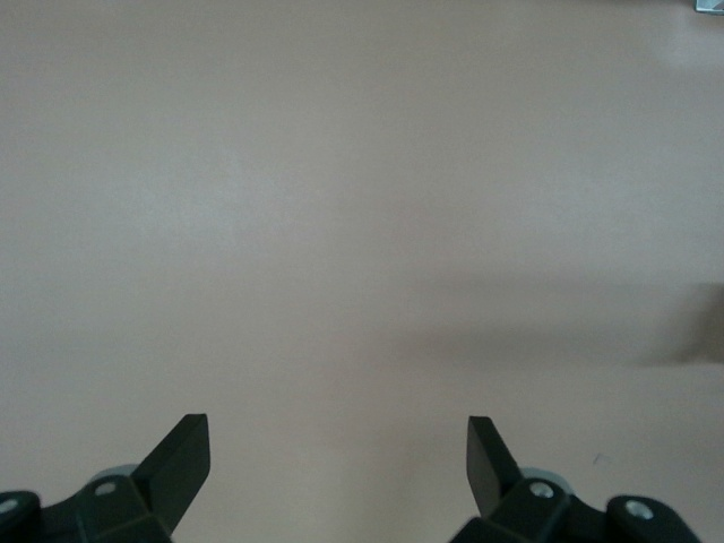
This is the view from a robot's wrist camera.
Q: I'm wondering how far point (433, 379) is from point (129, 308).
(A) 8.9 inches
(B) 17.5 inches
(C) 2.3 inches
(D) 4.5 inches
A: B
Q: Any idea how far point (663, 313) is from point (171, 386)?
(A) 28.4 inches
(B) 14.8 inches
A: A
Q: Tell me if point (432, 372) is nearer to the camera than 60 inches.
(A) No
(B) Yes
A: B
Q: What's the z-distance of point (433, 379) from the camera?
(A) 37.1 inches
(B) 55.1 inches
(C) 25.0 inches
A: C
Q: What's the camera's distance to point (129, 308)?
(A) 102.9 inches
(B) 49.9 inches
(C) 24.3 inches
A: C
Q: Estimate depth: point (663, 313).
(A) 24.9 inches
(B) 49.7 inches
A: A
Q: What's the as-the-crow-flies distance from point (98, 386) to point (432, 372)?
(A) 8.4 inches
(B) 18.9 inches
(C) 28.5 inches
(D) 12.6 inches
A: B
